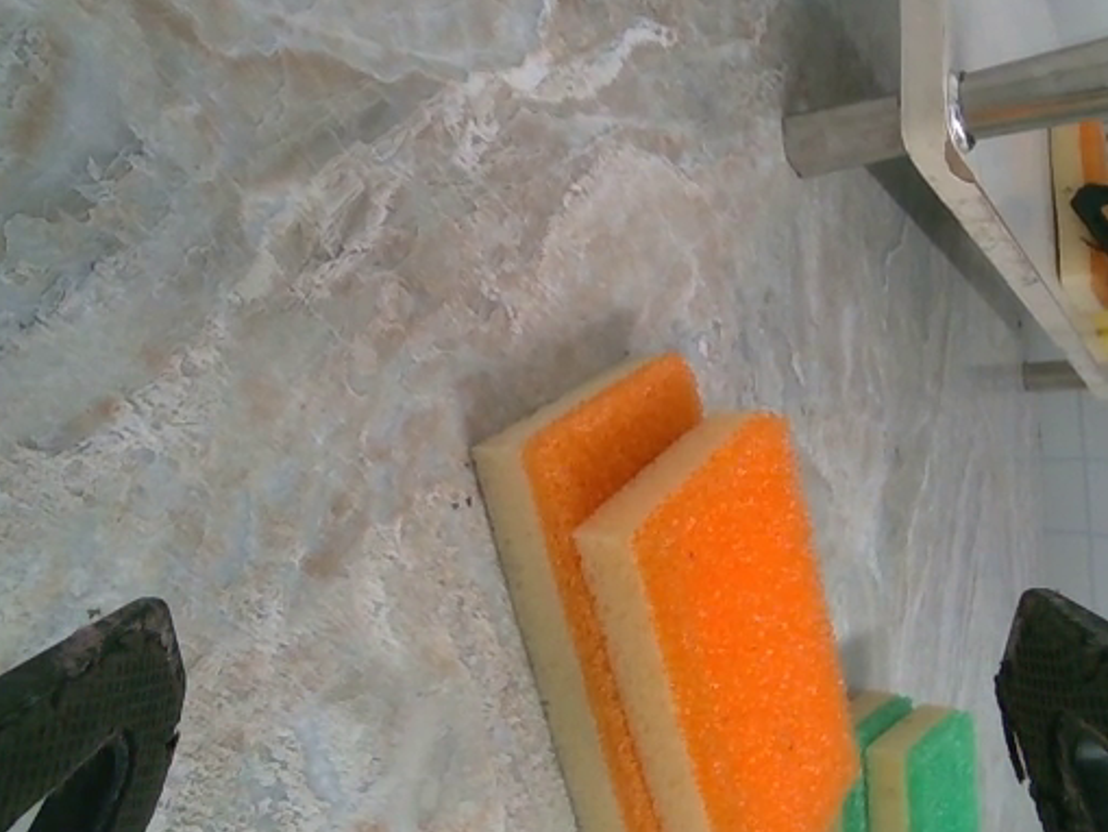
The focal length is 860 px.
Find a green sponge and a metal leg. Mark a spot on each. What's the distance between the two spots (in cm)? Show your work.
Green sponge: at (921, 767), depth: about 30.2 cm
Metal leg: at (854, 136), depth: about 32.7 cm
Gap in the image plane: about 23.2 cm
Depth gap = 32.7 - 30.2 = 2.5 cm
Distance = sqrt(gap in the image plane^2 + depth gap^2) = sqrt(23.2^2 + 2.5^2) = 23.3 cm
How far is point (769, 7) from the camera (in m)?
0.343
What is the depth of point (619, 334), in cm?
24.3
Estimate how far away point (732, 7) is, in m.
0.317
